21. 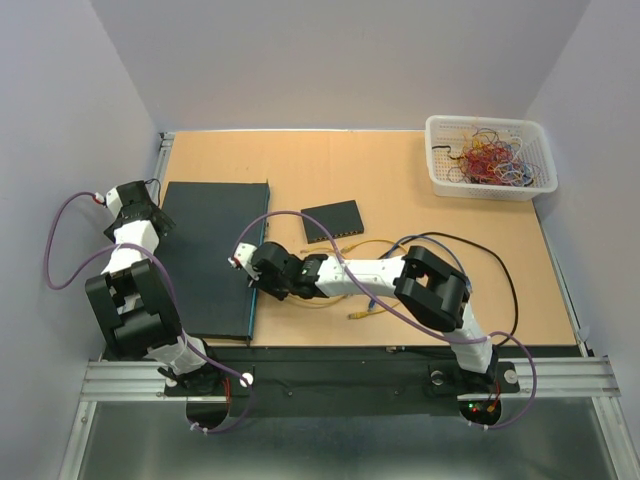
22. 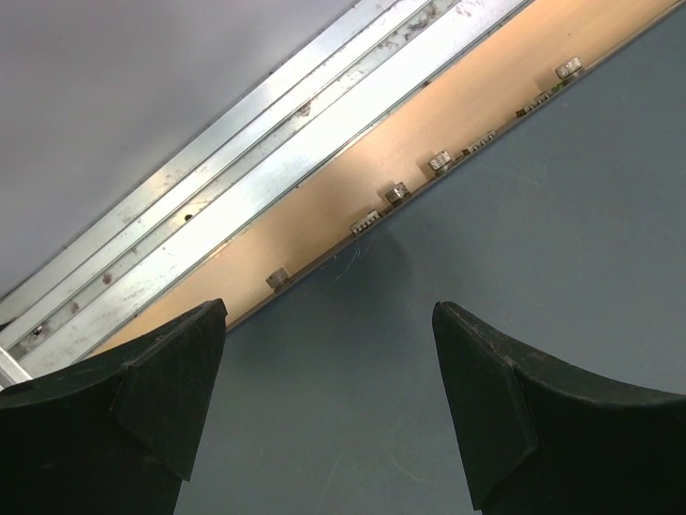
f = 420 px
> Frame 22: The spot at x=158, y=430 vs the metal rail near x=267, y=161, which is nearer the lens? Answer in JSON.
{"answer": "spot at x=158, y=430"}
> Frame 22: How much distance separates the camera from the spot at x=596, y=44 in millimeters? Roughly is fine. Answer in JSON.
{"answer_mm": 198}
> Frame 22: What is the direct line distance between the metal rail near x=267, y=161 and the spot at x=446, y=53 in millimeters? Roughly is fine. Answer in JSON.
{"answer_mm": 110}
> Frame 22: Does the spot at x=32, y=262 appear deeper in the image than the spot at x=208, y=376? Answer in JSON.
{"answer": true}
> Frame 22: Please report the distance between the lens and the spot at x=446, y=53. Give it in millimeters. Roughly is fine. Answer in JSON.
{"answer_mm": 217}
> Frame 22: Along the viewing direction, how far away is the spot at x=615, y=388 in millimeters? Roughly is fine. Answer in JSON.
{"answer_mm": 72}
